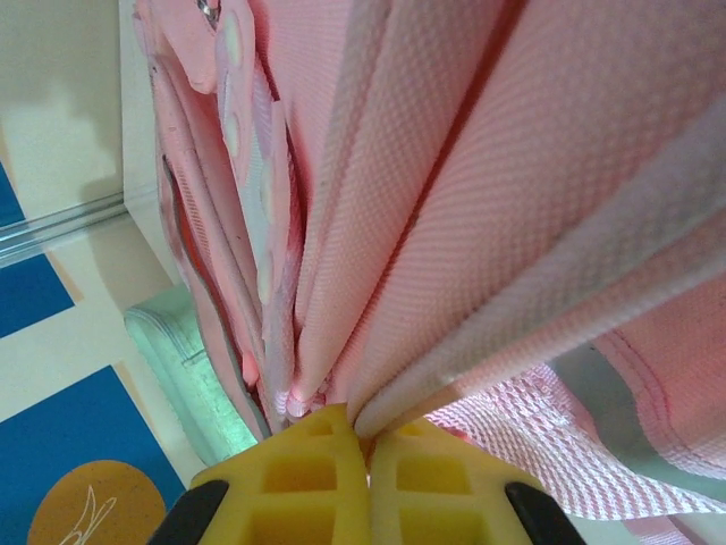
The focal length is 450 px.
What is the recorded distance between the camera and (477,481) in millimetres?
73

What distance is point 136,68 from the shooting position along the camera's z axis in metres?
0.450

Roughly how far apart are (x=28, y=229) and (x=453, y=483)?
79.4 cm

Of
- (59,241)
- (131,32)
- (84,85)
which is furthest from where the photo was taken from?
(59,241)

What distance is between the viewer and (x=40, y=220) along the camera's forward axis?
0.678m

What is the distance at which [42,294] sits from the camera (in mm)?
668

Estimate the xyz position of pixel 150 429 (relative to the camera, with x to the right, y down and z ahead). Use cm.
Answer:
(-31.7, 24.1, 66.9)

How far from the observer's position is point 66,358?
654 millimetres

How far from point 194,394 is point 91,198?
1.377 feet

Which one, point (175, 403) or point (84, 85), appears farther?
point (175, 403)

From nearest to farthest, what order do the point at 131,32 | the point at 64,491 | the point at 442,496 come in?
the point at 442,496 → the point at 131,32 → the point at 64,491

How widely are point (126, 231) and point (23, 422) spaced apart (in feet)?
1.054

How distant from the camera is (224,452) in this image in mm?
492

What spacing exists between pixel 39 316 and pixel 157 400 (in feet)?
0.700

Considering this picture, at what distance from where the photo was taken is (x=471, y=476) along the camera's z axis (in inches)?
2.93

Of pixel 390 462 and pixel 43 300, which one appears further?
pixel 43 300

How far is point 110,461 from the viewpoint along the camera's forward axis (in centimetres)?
63.3

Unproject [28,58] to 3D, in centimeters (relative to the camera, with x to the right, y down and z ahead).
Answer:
(-32.5, -20.9, 43.4)

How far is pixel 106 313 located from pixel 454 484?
0.746 m

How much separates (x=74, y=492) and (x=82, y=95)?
51.9 cm

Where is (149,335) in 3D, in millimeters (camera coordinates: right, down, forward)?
(-240, 74, 504)

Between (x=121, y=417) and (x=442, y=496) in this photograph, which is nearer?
(x=442, y=496)

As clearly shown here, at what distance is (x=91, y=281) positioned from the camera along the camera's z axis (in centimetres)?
70.4
